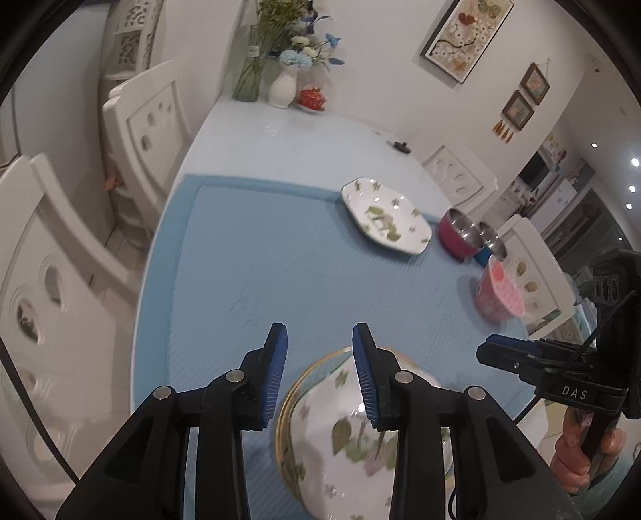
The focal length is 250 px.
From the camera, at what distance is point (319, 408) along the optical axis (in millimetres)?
180

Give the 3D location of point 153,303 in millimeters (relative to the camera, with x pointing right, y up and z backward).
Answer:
(-170, -38, -212)

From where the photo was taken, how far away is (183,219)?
28.7 centimetres

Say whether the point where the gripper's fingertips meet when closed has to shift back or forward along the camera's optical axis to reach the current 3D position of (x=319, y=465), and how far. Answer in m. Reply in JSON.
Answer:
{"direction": "forward", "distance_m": 0.026}

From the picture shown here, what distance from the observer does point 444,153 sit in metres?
0.846

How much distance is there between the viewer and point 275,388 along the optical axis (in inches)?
3.22

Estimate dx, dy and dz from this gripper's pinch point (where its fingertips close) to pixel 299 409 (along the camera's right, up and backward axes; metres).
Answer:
(-0.014, -0.078, -0.041)

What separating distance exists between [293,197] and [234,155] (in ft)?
0.562

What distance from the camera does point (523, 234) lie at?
0.539 m

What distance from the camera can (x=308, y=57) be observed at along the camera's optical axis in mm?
562

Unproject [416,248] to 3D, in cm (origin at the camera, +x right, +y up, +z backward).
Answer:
(17.0, 3.2, -39.9)

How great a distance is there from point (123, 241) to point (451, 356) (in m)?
1.393

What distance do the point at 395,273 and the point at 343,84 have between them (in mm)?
810

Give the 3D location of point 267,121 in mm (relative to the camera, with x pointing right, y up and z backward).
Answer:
(-140, 410, -595)

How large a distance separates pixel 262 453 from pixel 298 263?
22.8 centimetres

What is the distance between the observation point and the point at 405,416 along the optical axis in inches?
2.27

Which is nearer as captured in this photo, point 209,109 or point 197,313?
point 197,313

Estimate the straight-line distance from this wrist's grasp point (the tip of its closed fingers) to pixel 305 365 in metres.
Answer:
0.129

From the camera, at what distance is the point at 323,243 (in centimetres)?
35.4

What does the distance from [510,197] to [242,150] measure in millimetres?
4434

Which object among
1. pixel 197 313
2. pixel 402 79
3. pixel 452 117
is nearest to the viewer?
pixel 197 313

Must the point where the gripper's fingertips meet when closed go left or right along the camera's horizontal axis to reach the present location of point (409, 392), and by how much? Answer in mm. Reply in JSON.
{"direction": "right", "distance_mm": 29}

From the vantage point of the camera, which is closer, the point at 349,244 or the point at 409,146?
the point at 349,244

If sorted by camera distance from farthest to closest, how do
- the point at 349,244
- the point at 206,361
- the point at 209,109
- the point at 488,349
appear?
the point at 209,109 → the point at 349,244 → the point at 206,361 → the point at 488,349

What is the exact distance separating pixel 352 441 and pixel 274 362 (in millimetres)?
169

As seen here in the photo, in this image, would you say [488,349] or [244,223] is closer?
[488,349]

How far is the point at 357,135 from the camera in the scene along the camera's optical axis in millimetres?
767
